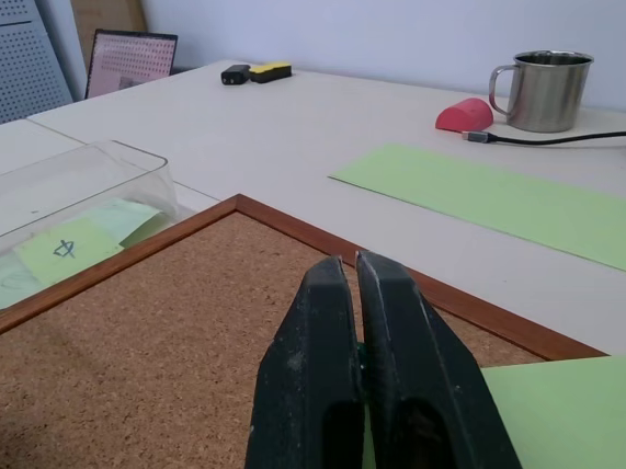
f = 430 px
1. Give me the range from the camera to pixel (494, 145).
0.439 m
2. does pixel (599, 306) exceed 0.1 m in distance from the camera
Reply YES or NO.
YES
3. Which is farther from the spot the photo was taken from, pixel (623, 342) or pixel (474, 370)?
Pixel (623, 342)
